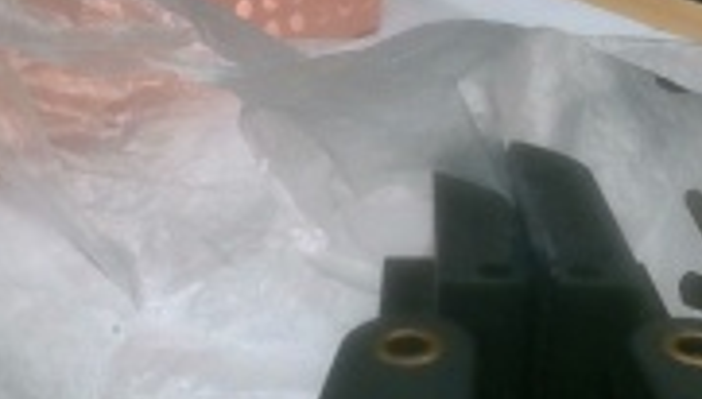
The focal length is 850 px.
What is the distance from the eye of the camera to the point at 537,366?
0.081 meters

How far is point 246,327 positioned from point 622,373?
0.699 ft

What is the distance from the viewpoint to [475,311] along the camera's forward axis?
3.20 inches

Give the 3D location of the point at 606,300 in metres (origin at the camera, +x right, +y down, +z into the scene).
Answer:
(0.024, 0.009, 0.077)

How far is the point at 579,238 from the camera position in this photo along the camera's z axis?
0.086m

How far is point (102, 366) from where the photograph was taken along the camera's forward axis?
0.872 feet

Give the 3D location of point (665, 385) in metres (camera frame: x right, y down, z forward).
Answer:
(0.025, 0.015, 0.065)

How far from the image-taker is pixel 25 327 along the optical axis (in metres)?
0.281

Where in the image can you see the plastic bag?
(393,114)

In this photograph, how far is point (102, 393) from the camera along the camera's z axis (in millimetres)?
257

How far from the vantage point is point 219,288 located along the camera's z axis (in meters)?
0.287

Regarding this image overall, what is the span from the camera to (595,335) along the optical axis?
3.05 inches
